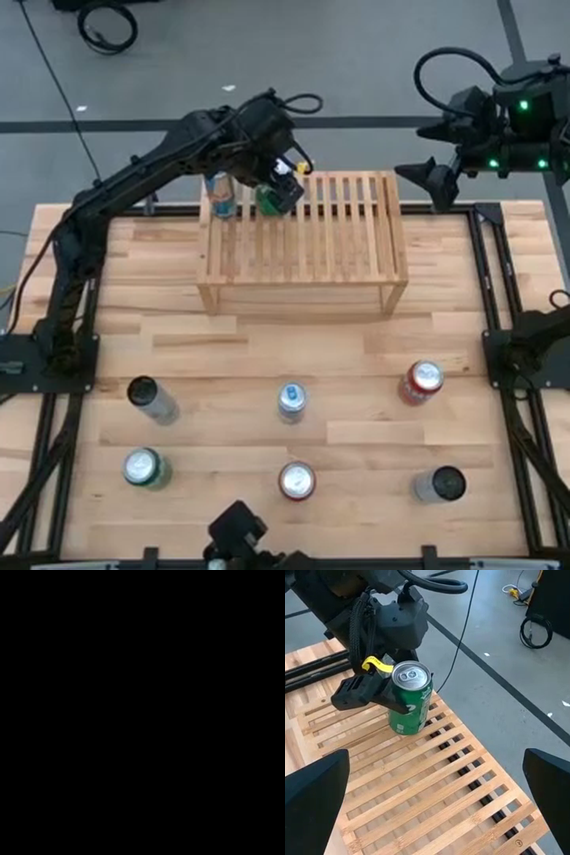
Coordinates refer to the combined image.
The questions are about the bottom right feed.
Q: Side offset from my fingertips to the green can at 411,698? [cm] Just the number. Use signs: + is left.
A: +1.7
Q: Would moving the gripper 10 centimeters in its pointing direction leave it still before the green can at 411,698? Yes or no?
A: yes
